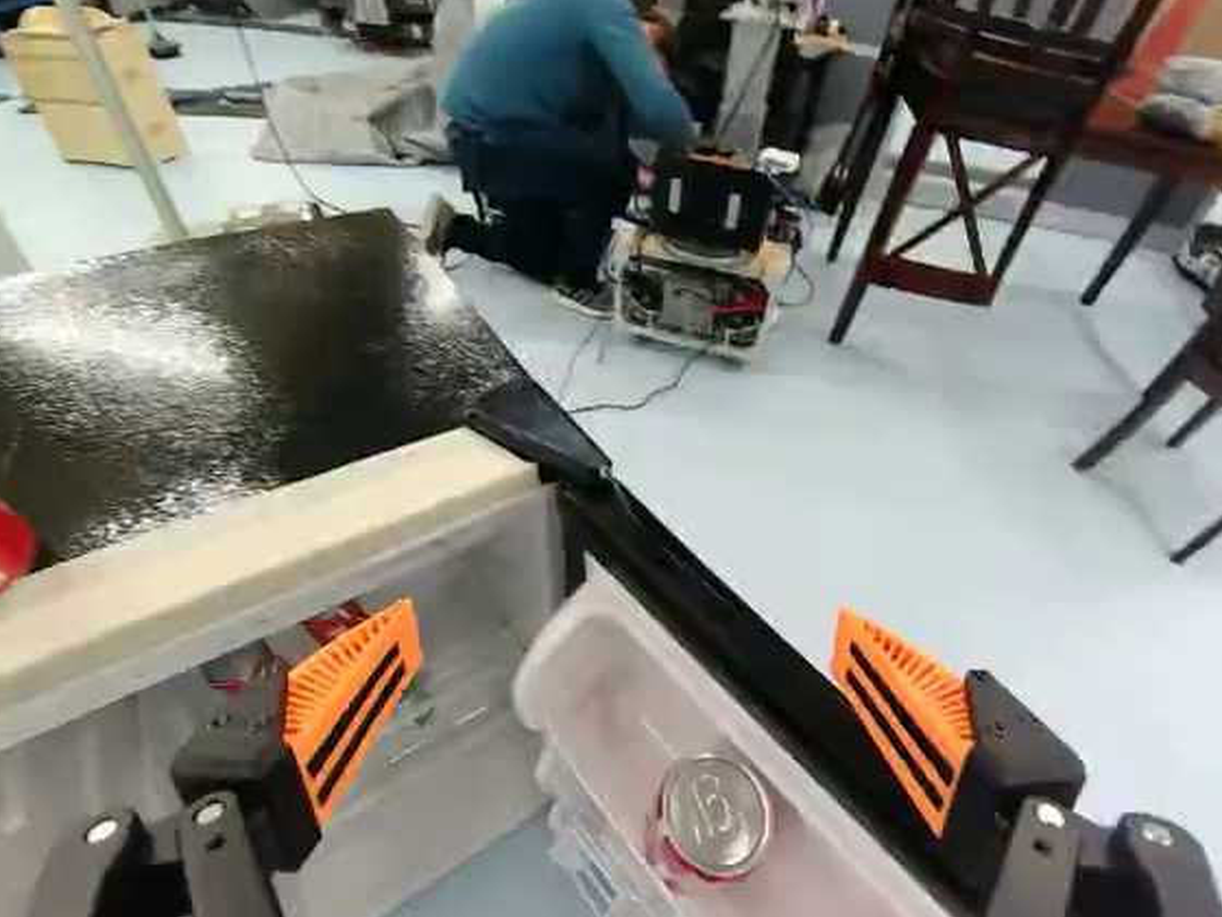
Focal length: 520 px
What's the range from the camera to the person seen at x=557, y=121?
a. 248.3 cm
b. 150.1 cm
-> b
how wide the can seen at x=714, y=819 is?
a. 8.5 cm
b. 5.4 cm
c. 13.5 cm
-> b
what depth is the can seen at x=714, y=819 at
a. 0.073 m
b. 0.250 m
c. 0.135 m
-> b
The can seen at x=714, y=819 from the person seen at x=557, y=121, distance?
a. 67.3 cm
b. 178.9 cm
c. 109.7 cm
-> b
